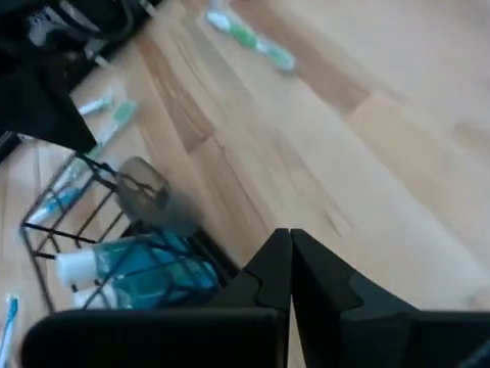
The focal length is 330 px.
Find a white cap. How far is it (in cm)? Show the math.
Location: (78, 262)
Edges: (74, 253), (79, 281)
Apparent size = sqrt((79 - 74)^2 + (281 - 253)^2) = 28 px
True size: about 1.9 cm
Distance = focal length * true size / apparent size = 330 * 1.9 / 28 = 22.4 cm
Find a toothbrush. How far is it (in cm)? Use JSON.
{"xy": [230, 26], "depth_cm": 37.3}
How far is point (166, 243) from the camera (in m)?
0.258
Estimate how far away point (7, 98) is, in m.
0.242
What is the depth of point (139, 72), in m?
0.446
